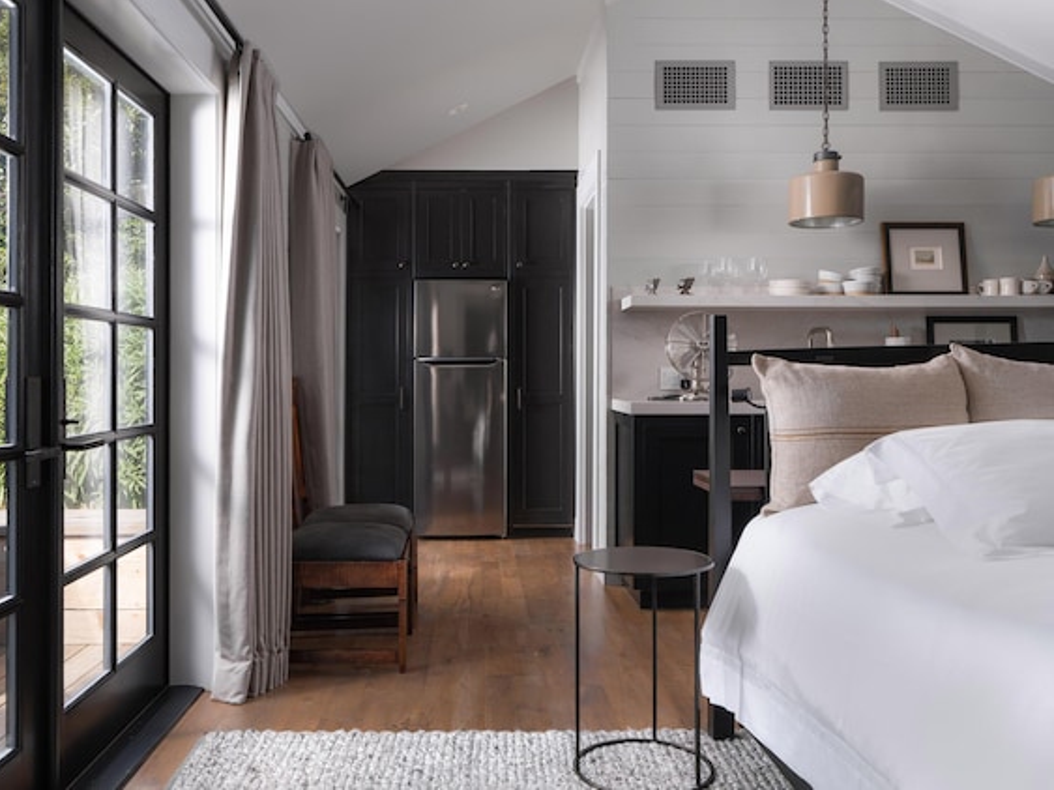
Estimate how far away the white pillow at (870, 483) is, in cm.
214.6
